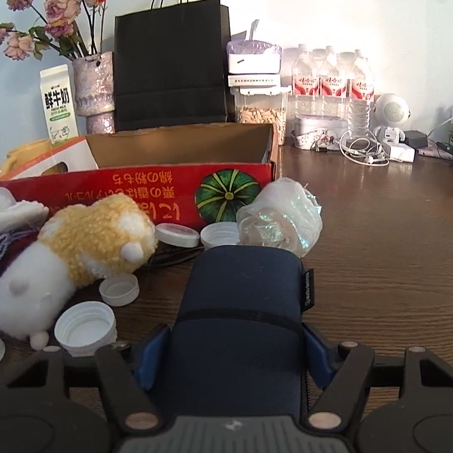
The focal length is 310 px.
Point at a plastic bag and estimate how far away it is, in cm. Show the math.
Position in the image: (284, 215)
Edge pixels: (244, 206), (322, 223)
Apparent size = √((322 - 244)² + (223 - 206)²) = 80 px
True size ≈ 6.0 cm
Distance from the camera = focal length · true size / apparent size = 310 · 6.0 / 80 = 23.2 cm
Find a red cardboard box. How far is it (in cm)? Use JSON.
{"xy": [193, 176], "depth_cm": 26.0}
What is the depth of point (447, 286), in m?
0.217
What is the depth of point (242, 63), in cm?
50.9
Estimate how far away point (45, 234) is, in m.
0.198
